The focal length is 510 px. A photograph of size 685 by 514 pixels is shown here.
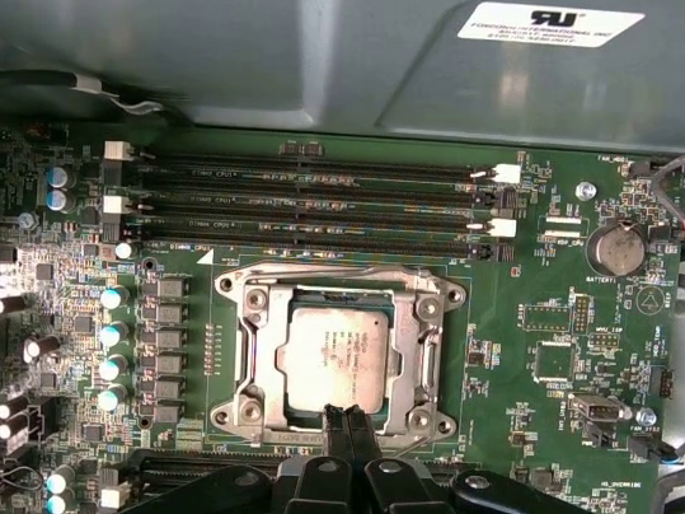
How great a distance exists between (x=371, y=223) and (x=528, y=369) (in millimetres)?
93

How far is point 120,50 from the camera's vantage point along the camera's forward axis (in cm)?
13.3

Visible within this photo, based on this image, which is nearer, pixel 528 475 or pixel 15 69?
pixel 15 69

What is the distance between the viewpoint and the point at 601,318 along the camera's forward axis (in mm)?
220

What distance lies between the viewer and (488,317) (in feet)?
0.710

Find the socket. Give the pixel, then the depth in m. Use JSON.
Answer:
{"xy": [248, 317], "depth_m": 0.206}

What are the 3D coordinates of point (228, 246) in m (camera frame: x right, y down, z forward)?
(-0.047, -0.004, 0.206)

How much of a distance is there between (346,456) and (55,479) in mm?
147

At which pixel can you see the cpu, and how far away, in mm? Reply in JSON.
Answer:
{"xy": [336, 358], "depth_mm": 205}

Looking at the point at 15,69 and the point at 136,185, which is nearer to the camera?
the point at 15,69

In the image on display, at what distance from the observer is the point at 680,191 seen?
0.219 m

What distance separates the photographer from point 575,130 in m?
0.189

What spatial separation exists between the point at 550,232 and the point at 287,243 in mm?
111

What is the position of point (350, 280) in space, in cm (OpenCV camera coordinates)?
(0.3, 1.0, 20.9)

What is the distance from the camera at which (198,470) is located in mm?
205

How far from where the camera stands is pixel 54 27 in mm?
120

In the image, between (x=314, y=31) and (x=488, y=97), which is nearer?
(x=314, y=31)

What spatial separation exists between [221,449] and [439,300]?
0.366 ft

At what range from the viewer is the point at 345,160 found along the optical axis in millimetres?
206
